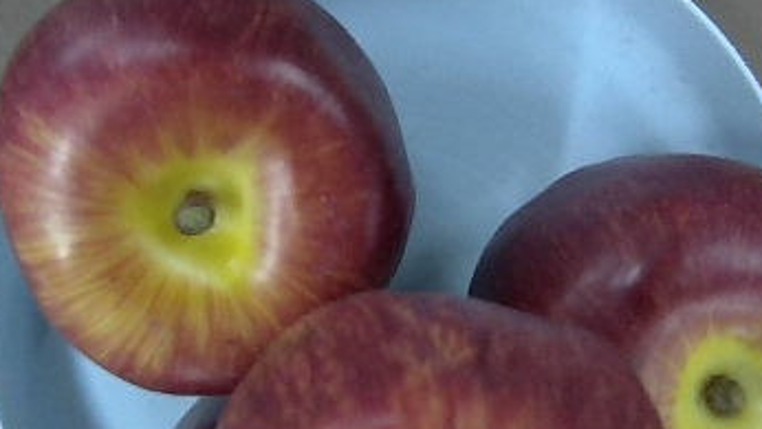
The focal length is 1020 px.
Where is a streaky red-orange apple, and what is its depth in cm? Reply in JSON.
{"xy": [201, 168], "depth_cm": 16.6}
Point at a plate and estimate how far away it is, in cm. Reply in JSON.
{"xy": [536, 51], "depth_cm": 22.6}
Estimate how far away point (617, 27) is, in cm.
22.2
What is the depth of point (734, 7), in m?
0.231
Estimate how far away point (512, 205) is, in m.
0.235
